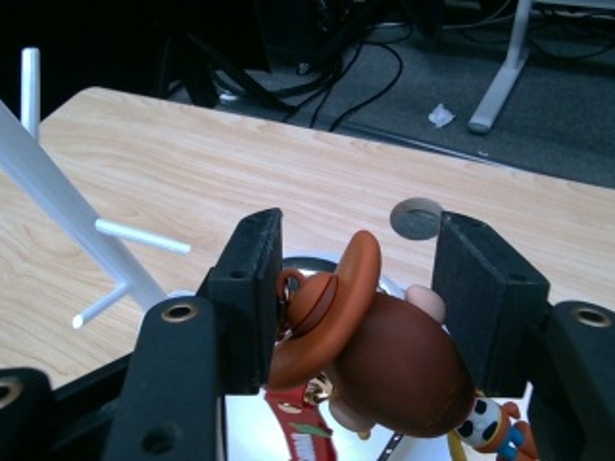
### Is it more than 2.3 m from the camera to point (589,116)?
No

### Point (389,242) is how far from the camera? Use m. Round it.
0.36 m

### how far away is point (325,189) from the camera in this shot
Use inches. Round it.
16 in

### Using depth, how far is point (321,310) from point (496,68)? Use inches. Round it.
66 in

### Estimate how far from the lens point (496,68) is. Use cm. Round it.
150 cm

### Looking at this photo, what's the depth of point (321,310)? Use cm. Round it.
9 cm

